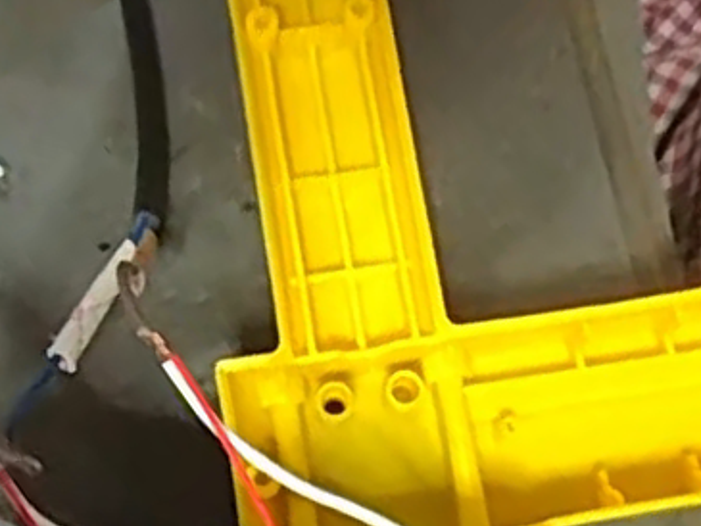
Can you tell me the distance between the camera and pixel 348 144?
10.13 inches

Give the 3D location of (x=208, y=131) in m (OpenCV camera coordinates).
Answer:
(-0.034, -0.031, 0.282)

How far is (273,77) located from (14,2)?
0.085 metres

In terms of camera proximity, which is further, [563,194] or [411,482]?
[563,194]

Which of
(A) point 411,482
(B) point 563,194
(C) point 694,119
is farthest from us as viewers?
(C) point 694,119

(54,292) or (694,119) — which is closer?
(54,292)

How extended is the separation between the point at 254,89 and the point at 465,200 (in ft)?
0.184

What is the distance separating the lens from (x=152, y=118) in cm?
28.7

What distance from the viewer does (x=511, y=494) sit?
0.247 m

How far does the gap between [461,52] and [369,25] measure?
4.3 centimetres

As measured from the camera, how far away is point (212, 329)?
0.860 ft

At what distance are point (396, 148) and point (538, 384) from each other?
0.058m

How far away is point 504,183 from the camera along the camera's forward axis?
27.7 centimetres

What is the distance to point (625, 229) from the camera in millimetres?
276

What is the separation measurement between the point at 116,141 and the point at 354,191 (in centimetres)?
6.8

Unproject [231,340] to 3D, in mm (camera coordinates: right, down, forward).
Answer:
(-27, 17, 260)

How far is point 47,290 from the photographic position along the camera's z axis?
0.266m

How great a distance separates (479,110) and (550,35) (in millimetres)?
31

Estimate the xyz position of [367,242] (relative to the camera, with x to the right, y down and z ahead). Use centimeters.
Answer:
(0.4, -0.4, 24.9)

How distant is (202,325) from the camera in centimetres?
26.3

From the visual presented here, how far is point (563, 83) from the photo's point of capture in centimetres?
29.2

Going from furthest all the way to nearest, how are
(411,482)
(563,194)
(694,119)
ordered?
(694,119)
(563,194)
(411,482)
